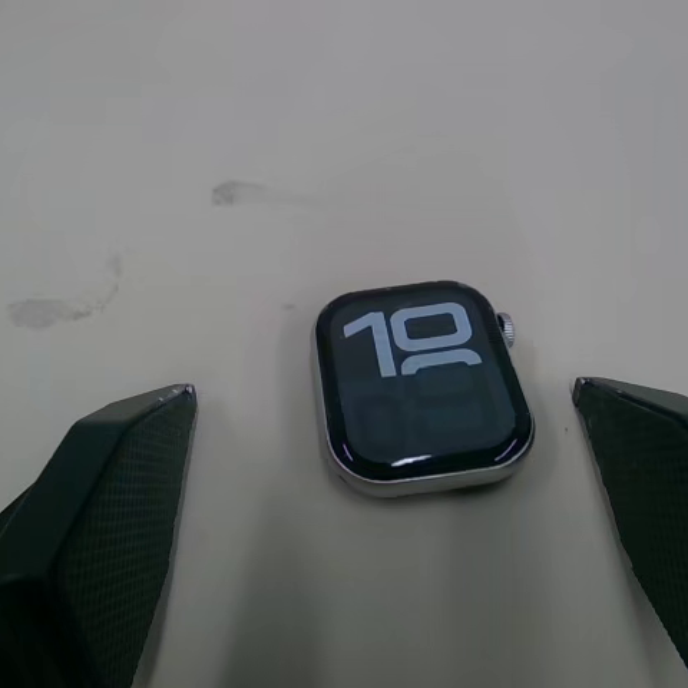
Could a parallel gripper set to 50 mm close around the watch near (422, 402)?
yes
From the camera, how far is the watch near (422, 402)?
roughly 8.9 cm
